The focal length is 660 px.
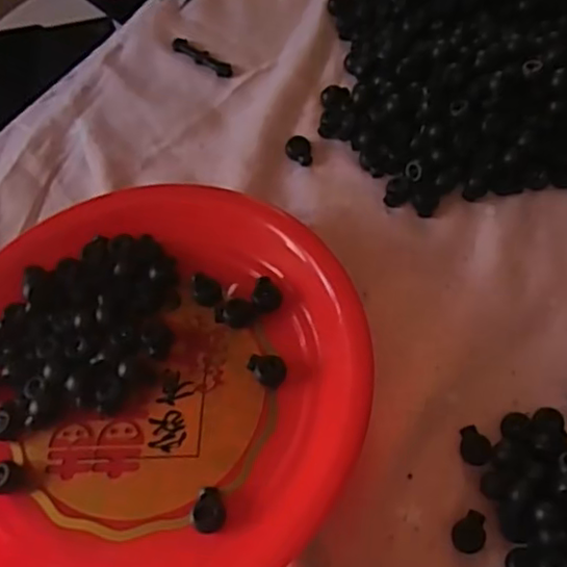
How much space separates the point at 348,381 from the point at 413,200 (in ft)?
0.51

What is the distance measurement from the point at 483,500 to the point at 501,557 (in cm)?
3.0

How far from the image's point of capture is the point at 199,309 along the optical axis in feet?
1.35

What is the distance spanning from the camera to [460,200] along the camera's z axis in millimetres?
450

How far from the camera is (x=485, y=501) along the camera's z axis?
36.6 cm

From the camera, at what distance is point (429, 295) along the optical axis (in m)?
0.42

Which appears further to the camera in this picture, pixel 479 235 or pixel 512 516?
pixel 479 235

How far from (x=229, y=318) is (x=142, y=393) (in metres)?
0.07

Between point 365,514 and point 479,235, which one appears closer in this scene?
point 365,514

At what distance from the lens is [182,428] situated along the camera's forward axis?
37.4cm

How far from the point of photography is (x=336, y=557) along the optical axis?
1.190ft

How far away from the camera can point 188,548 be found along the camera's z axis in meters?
0.34

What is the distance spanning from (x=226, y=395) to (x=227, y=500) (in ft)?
0.20

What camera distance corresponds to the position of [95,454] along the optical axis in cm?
37.1

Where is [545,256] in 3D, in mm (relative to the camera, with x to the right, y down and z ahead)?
(175, -18, 429)

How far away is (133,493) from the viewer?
1.186 feet

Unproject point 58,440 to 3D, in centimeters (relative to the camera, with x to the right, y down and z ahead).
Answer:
(-12.7, 8.9, 38.1)

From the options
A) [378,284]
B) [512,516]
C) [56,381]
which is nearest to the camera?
[512,516]

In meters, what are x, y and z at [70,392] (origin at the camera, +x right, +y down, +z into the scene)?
(-0.121, 0.062, 0.381)

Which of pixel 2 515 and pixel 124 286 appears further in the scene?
pixel 124 286

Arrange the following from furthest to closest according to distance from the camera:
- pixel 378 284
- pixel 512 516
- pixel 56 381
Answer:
pixel 378 284
pixel 56 381
pixel 512 516

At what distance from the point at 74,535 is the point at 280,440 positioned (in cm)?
11.8

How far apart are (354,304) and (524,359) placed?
0.395 feet
